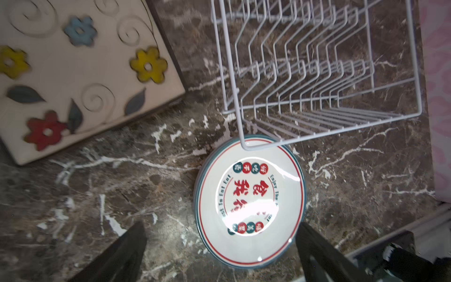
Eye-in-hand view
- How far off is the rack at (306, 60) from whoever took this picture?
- 34.1 cm
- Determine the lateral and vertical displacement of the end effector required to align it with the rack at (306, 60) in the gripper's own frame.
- Right 18.5 cm, up 7.9 cm
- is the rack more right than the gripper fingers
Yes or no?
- Yes
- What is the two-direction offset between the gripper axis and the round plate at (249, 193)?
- Right 5.1 cm, down 11.2 cm
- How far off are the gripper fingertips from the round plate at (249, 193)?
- 18.8 cm
